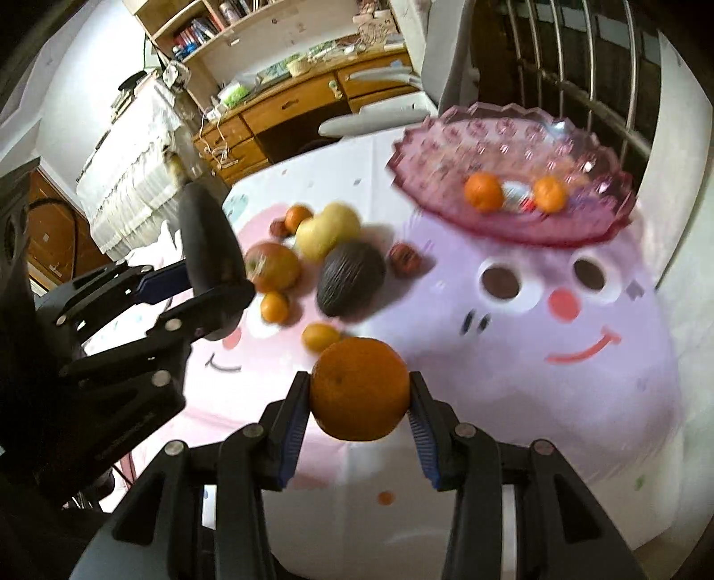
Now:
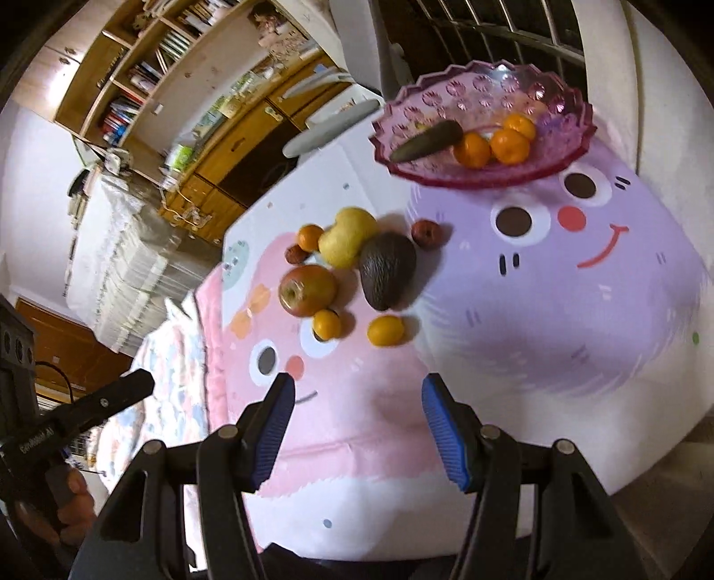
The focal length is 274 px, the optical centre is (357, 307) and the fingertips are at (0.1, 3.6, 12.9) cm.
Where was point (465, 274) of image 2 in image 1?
[426, 315]
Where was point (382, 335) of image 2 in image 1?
[314, 340]
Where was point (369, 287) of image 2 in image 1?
[323, 288]
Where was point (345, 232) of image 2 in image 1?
[323, 225]
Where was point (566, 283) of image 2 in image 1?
[527, 368]
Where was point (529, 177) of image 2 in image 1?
[536, 243]
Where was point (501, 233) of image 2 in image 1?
[482, 289]
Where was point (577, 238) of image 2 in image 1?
[560, 327]
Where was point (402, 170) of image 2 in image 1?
[408, 185]
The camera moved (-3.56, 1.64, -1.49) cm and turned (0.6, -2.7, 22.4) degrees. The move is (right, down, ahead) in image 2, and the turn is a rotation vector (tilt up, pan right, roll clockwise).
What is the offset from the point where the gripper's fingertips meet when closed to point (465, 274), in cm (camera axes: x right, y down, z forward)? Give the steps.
Same point in image 1: (426, 315)
Lens distortion: too large to triangulate
Estimated depth ≈ 25.6 cm
Right of the camera ≈ 10.7 cm
Down from the camera ≈ -3.3 cm
Offset = (right, down, depth) − fingertips = (10.7, -3.3, 25.6) − (0.1, 3.6, 12.9) = (10.6, -6.9, 12.7) cm
Between the fingers? no
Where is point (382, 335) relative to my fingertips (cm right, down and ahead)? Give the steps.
Same point in image 1: (314, 340)
Lens distortion: small
With the camera's turn undone = (314, 340) rotated by (-0.6, 2.7, -22.4) degrees = (343, 354)
Parallax in x = 343 − 382 = -39 px
Pixels from centre = 343 − 357 = -14 px
Depth = (focal length × move right − pixels from centre × move ahead) ÷ parallax = (274 × (-3.56) − (-14) × (-1.49)) ÷ (-39) = (-975.44 − 20.86) ÷ (-39) = -996.3 ÷ (-39) = 25.5 cm
Right of the camera = (x − centre x) × depth ÷ focal length = (382 − 357) × 25.5 ÷ 274 = 2.3 cm
Down from the camera = (y − centre y) × depth ÷ focal length = (335 − 307) × 25.5 ÷ 274 = 2.6 cm
Offset = (right, down, depth) − fingertips = (2.3, 2.6, 25.5) − (0.1, 3.6, 12.9) = (2.2, -1.0, 12.6) cm
Between the fingers? no
